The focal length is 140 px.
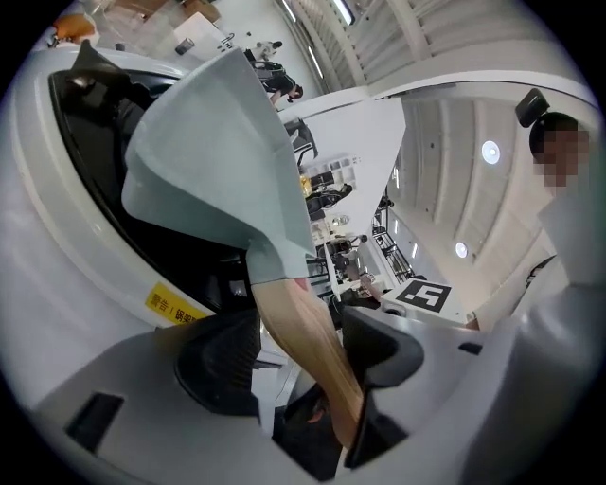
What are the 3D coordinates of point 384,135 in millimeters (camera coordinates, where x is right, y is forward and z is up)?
(2154, 2892, 2708)

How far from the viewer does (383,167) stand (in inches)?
135.23

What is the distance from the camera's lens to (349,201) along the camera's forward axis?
4.043 m

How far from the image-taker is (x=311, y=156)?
2.310 m

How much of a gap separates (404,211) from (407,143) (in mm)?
3496

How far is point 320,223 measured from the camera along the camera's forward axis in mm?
4088

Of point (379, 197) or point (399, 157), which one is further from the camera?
point (399, 157)

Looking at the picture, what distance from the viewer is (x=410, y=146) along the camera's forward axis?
4.965 m

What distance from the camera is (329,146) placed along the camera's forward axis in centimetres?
303.5

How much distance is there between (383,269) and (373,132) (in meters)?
4.743

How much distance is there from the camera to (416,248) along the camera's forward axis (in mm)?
5742

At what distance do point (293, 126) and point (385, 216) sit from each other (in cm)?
605.0

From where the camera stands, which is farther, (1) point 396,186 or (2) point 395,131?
(1) point 396,186

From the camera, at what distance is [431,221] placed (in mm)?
5632

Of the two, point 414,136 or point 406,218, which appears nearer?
point 414,136

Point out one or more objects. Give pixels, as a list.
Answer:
- wooden handle [303,332]

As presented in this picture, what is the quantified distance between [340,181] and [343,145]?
0.923m

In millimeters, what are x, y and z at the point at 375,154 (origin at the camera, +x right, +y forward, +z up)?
(1956, 3206, 2271)
